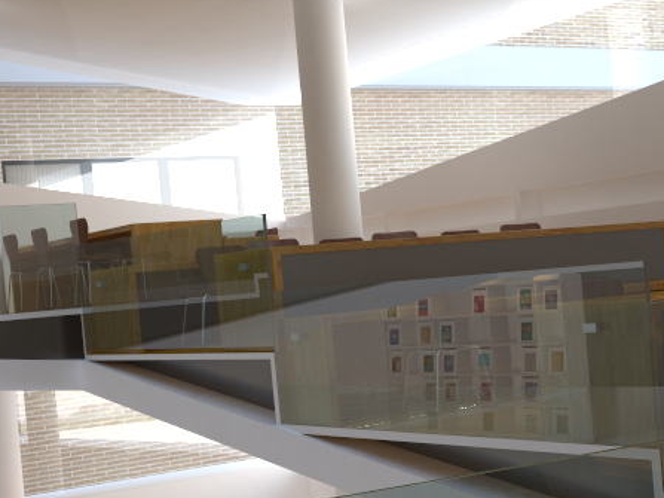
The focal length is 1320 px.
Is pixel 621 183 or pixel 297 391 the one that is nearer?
pixel 297 391

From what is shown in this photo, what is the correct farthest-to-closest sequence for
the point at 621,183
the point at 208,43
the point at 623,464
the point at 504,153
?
the point at 208,43
the point at 504,153
the point at 621,183
the point at 623,464

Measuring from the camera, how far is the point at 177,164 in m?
15.3

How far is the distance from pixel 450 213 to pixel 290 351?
5956mm

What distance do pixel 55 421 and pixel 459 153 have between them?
5316 mm

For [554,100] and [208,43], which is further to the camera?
[208,43]

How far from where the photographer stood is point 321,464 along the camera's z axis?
23.6 ft

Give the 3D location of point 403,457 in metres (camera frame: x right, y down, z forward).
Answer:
(0.38, 1.10, 6.88)

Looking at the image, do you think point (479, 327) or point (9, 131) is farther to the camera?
point (9, 131)

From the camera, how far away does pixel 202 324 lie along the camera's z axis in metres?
8.27

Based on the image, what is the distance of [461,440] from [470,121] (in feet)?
22.1

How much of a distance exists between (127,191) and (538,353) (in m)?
9.77

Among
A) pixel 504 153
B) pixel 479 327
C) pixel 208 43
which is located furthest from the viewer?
pixel 208 43

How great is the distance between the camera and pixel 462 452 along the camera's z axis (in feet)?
21.8

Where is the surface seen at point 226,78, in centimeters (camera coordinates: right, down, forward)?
(-118, -191, 1498)

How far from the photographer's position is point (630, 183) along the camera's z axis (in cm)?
1095

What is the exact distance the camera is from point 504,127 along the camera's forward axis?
1220 cm

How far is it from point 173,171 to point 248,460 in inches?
137

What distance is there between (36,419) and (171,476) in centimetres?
171

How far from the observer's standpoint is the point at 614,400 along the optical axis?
547cm

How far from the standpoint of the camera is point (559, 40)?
11.5 meters

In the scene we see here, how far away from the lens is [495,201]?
12.5 metres

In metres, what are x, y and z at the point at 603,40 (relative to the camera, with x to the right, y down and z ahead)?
(2.27, -1.73, 10.99)
